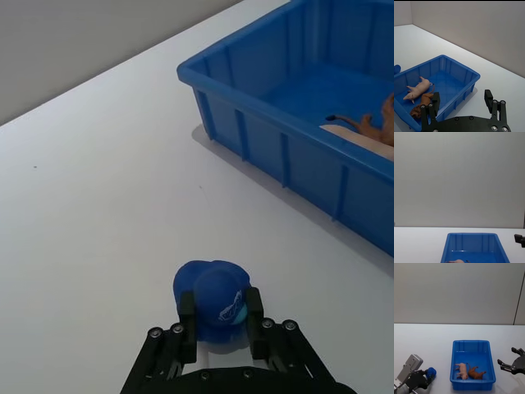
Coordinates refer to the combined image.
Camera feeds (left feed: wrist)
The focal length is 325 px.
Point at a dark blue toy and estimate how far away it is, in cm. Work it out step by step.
Location: (213, 294)
Edge pixels: (212, 261), (212, 342)
Apparent size = 342 - 261 = 81 px
Physical size ~ 4.2 cm
Distance = focal length * physical size / apparent size = 325 * 4.2 / 81 = 16.9 cm
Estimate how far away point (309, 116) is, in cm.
29.8
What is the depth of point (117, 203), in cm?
28.1
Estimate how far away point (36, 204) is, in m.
0.304
